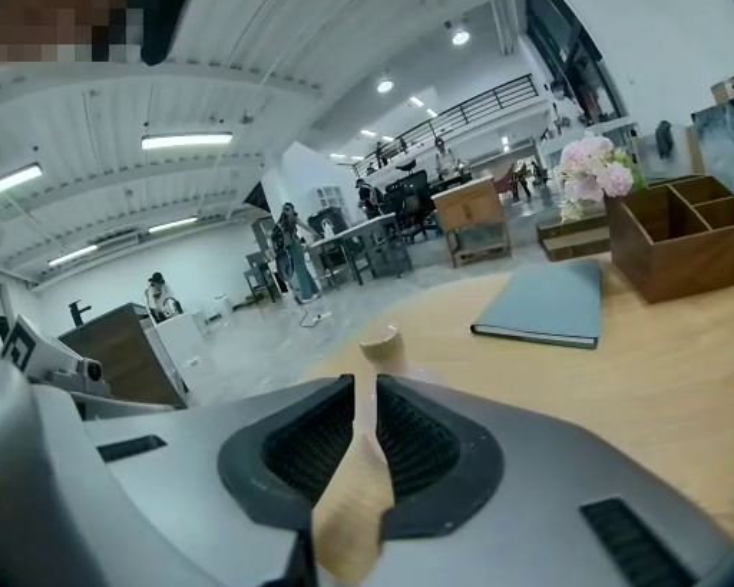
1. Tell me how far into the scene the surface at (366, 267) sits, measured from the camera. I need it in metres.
3.117m
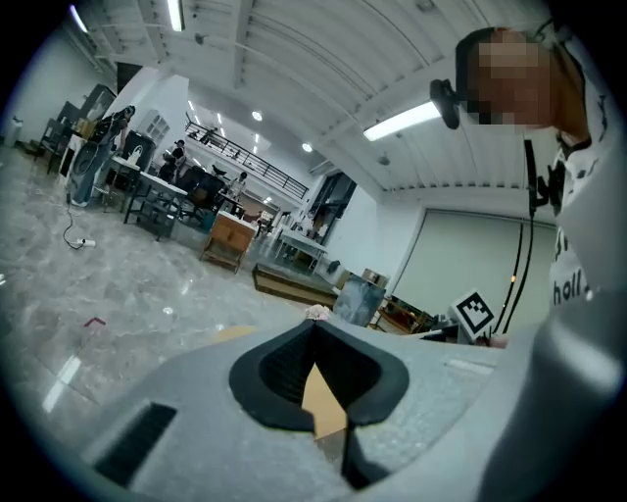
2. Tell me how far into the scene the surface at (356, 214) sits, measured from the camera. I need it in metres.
3.974m
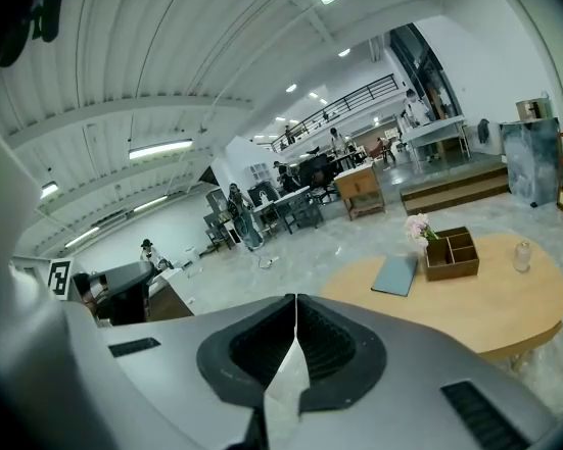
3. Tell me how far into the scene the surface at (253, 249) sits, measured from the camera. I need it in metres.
3.507m
